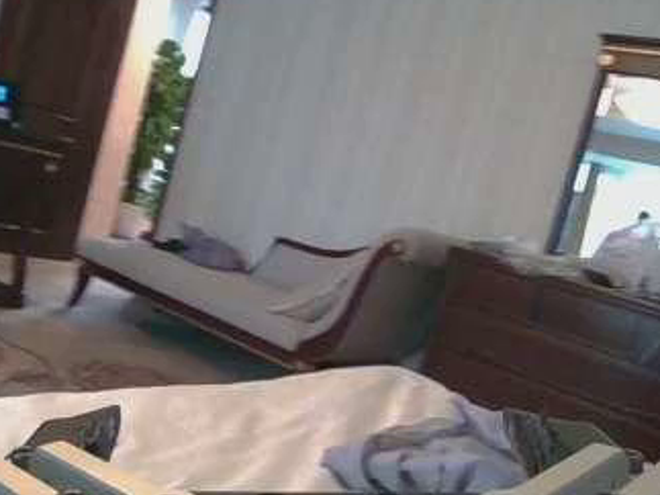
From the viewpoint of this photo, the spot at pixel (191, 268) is 3933 millimetres away.
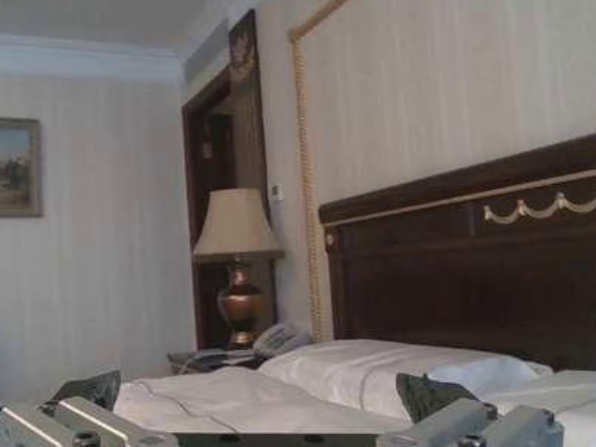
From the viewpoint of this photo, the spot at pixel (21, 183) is 3357 millimetres away.
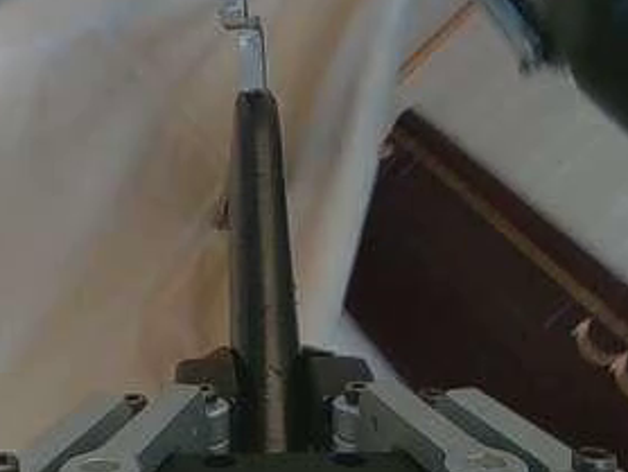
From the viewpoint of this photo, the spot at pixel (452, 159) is 2354 millimetres away.
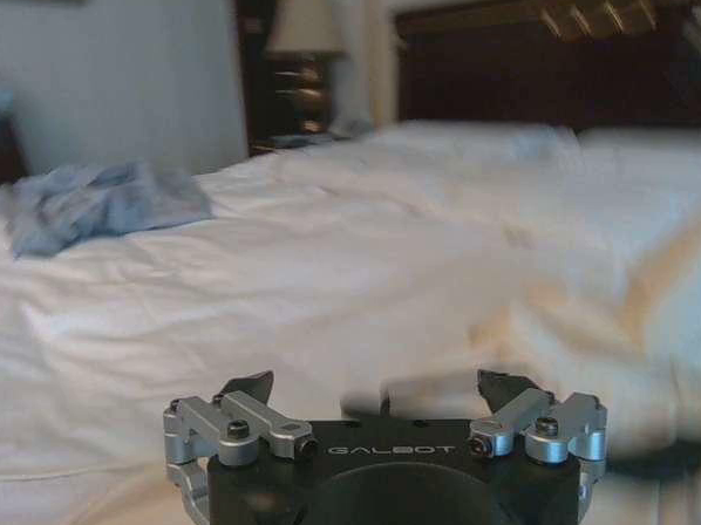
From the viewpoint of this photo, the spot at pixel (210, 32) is 3459 millimetres away.
